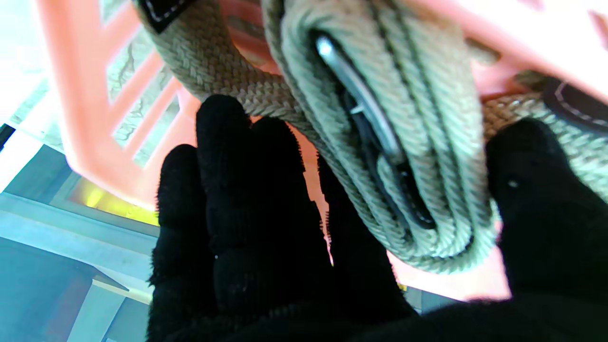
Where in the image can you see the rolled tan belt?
(403, 156)

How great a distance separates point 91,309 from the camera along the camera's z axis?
1.317 feet

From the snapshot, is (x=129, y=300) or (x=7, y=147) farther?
(x=7, y=147)

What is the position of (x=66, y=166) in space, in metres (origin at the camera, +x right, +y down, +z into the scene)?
(-0.488, -0.008, 0.527)

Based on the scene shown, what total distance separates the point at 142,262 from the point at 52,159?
326mm

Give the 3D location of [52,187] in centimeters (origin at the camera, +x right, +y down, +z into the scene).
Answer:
(-50.0, 3.4, 50.8)

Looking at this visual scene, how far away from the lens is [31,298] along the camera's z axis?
0.416m

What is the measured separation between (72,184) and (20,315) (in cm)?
23.2

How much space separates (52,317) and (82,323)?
0.057m

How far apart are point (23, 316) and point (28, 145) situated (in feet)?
1.089

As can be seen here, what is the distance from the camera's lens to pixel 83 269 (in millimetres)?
434

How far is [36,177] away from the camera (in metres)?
0.517

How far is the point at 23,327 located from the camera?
39.5cm

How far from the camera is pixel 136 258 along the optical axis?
1.432 feet

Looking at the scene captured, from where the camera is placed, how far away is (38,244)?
17.98 inches

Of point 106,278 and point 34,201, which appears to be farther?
point 34,201

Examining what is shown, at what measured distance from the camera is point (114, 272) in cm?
42.8

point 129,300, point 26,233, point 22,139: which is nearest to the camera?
point 129,300
